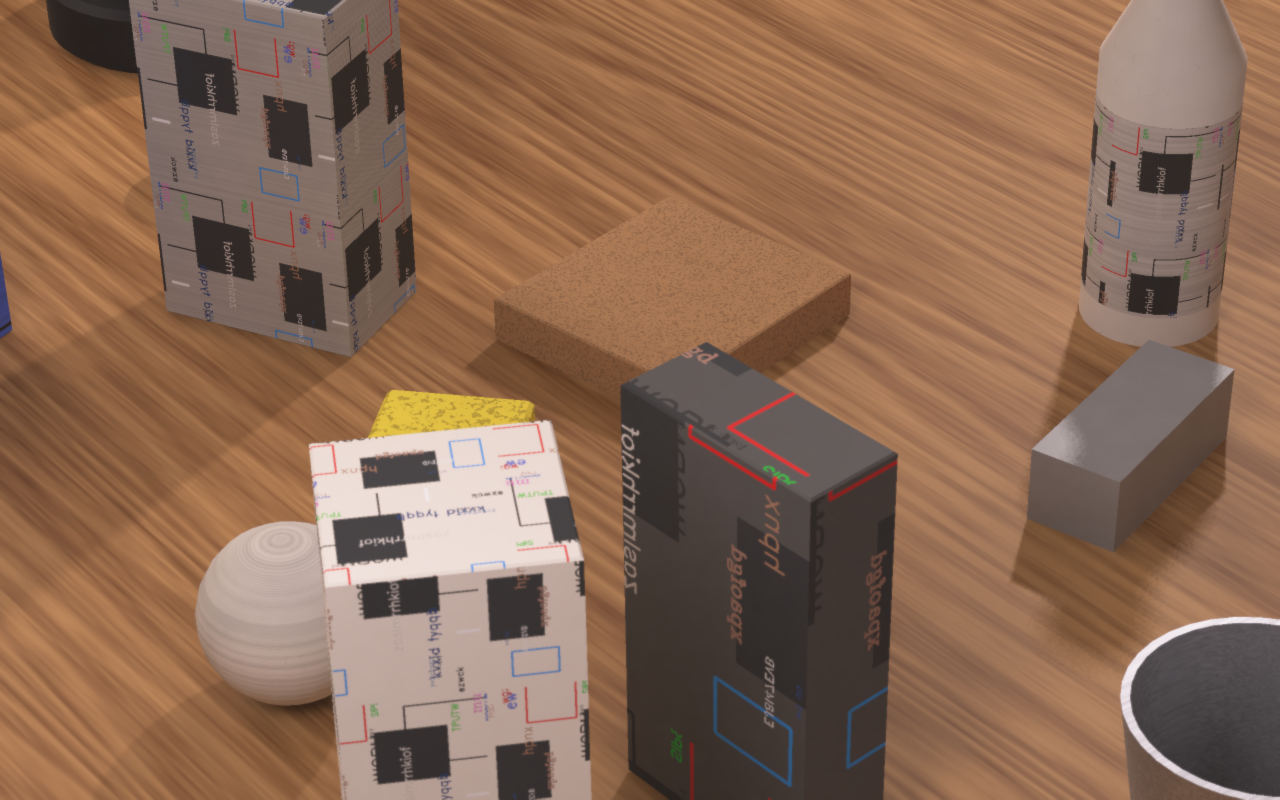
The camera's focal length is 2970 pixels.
front-most of the box at pixel (753, 587), the block at pixel (1129, 445): The box
the block at pixel (1129, 445) grip opening: 51 mm
the ball at pixel (267, 615) depth: 1045 mm
